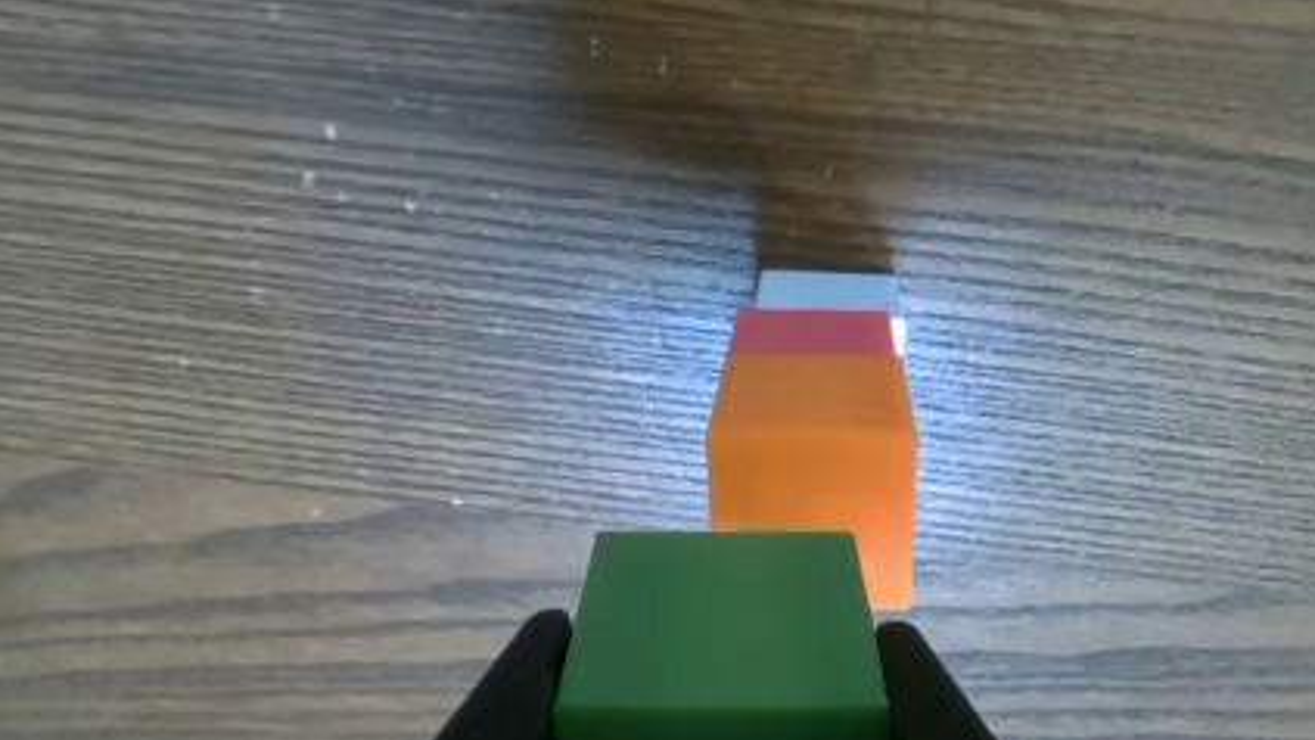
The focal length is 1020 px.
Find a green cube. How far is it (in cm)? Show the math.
Pixel: (719, 698)
Opposite edges: (554, 722), (887, 722)
Size in the image = 887 - 554 = 333 px
True size ≈ 2.5 cm
Depth = focal length × true size / size in the image = 1020 × 2.5 / 333 = 7.7 cm
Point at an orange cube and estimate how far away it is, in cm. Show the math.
Pixel: (816, 418)
Opposite edges: (710, 481), (915, 481)
Size in the image = 915 - 710 = 205 px
True size ≈ 2.6 cm
Depth = focal length × true size / size in the image = 1020 × 2.6 / 205 = 12.9 cm
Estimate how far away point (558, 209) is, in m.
0.196
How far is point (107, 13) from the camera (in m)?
0.189
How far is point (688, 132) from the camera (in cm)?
18.9
